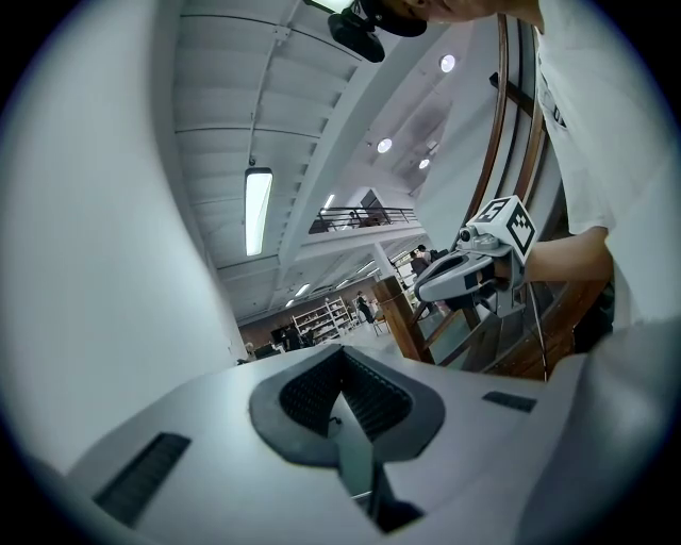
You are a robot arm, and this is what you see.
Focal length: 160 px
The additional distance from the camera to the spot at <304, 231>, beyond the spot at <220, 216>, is 0.7 metres.
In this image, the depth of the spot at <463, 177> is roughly 1.6 metres.
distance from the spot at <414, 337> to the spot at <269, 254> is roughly 2.6 metres
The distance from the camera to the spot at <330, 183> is 1.5 metres.
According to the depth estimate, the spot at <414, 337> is 1.1 metres from the camera.
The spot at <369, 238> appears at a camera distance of 4.2 metres.
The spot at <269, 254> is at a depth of 2.8 metres.
